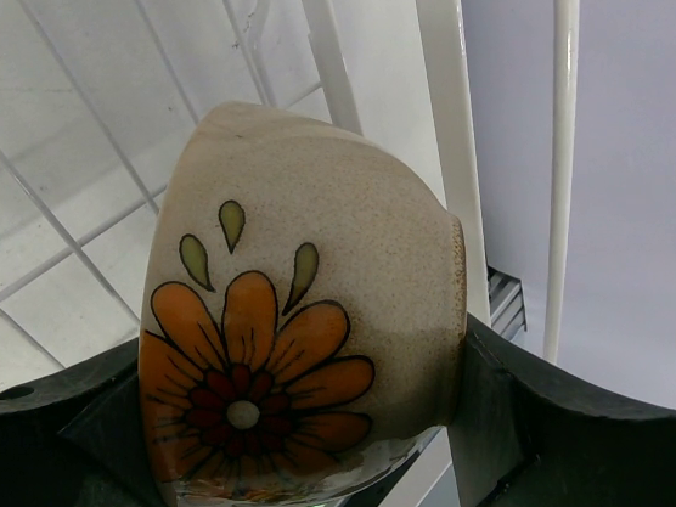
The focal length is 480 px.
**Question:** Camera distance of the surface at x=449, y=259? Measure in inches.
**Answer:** Approx. 4.0 inches

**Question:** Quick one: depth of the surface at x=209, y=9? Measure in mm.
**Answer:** Approx. 190 millimetres

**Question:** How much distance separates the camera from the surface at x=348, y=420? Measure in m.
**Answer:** Approx. 0.096 metres

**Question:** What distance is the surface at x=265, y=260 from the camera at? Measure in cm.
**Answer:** Approx. 9.1 centimetres

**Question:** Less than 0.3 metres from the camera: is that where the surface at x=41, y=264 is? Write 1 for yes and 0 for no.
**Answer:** 1

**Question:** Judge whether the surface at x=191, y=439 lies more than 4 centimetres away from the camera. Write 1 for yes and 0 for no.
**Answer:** 1

